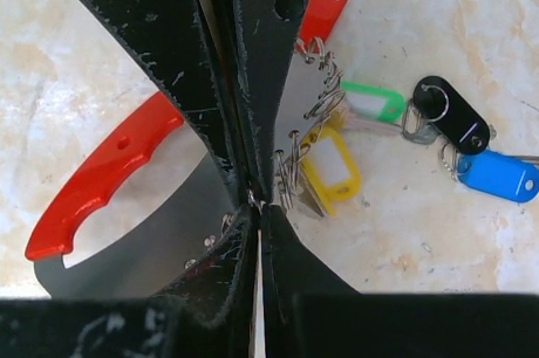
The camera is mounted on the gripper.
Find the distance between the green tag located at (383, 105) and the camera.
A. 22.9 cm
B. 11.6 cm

A

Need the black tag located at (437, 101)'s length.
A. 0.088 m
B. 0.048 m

B

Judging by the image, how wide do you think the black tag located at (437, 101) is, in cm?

2.0 cm

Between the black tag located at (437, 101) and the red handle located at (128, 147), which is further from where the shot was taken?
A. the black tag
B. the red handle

A

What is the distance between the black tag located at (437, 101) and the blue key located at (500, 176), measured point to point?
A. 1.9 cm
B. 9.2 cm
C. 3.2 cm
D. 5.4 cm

D

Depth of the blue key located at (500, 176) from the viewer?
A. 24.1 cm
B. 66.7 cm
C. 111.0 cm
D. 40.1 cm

A

